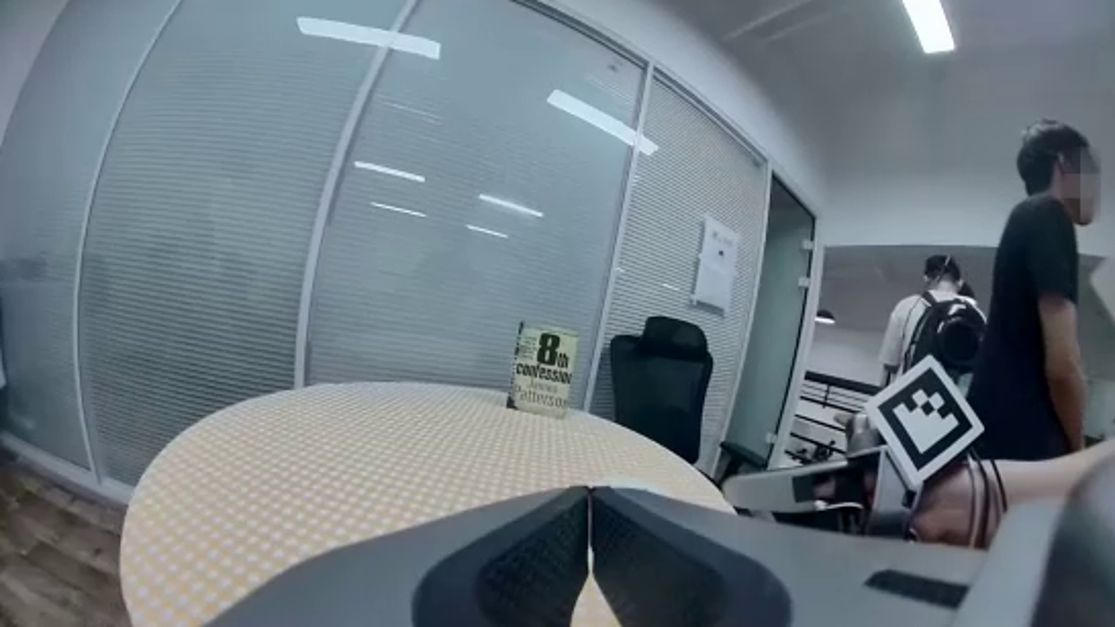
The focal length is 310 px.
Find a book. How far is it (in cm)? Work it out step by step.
Position in the image: (544, 368)
Endpoints: (513, 364), (572, 374)
Span in pixels = √((572 − 513)² + (374 − 364)²) = 60 px
Real span ≈ 16.5 cm
Depth = focal length × real span ÷ span in pixels = 310 × 16.5 ÷ 60 = 85.2 cm
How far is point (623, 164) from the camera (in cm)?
123.7
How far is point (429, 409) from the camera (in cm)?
71.4
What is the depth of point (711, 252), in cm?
154.2
